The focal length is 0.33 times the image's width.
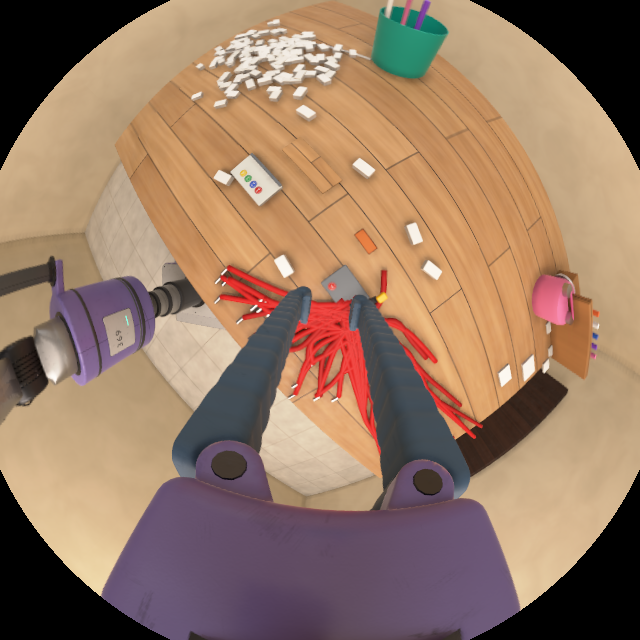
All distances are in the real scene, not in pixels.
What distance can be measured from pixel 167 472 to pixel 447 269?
2047 mm

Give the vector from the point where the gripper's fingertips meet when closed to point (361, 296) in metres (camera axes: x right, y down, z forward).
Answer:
(0.042, -0.015, -0.013)

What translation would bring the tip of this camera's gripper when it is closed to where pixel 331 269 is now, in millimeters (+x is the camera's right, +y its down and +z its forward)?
(13, -104, 199)

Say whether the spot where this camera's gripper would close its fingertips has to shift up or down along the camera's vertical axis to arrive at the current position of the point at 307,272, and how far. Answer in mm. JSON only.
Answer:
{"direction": "up", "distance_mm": 98}

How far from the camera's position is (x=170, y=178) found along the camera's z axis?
1.430ft

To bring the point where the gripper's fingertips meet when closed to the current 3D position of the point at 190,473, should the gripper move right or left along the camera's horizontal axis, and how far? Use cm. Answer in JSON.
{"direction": "left", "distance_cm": 5.5}

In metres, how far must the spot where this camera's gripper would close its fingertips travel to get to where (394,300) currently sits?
0.28

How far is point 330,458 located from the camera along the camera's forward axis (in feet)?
5.58

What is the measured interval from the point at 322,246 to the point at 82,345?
0.69m

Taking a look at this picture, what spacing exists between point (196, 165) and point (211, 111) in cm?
20.8

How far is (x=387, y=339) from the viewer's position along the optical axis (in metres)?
0.16

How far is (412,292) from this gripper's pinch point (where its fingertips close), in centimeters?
30.4

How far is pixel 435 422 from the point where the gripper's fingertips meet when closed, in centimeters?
24.1

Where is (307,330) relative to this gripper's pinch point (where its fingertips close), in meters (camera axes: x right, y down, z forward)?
(-0.046, 0.044, 0.232)

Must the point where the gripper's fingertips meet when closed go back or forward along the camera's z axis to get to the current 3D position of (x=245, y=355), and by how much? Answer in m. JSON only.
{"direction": "back", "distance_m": 0.197}

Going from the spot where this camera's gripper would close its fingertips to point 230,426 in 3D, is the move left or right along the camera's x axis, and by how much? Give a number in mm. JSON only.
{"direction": "left", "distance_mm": 44}

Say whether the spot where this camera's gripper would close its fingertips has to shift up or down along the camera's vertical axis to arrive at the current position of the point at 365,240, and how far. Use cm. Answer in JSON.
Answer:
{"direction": "up", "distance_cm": 16.9}

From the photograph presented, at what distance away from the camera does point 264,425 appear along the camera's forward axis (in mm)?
91

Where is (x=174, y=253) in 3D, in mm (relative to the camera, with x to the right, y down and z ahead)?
(-430, -197, 506)

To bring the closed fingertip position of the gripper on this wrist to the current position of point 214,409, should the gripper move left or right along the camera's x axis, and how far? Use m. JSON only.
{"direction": "left", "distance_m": 0.052}
